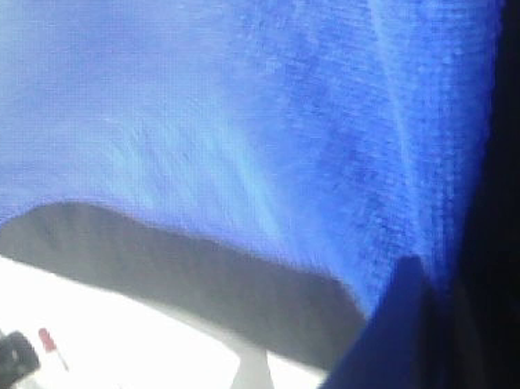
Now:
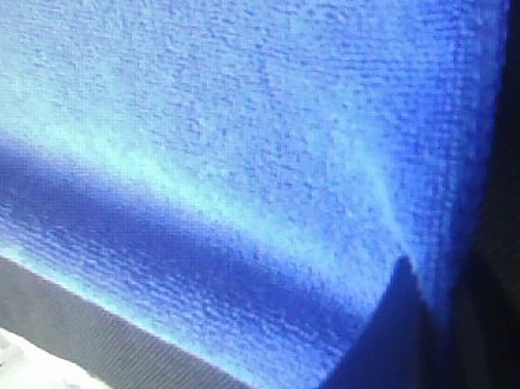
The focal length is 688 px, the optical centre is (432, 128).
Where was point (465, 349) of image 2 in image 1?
on the gripper
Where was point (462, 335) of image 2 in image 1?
on the gripper
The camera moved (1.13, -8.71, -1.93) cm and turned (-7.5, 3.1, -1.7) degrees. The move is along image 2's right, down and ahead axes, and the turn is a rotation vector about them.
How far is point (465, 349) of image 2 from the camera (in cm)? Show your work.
In image 1: it moves with the camera, so can't triangulate
Depth by eye ≈ 8.8 cm
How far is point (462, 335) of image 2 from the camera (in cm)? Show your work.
In image 1: it moves with the camera, so can't triangulate
Depth by eye ≈ 9.1 cm
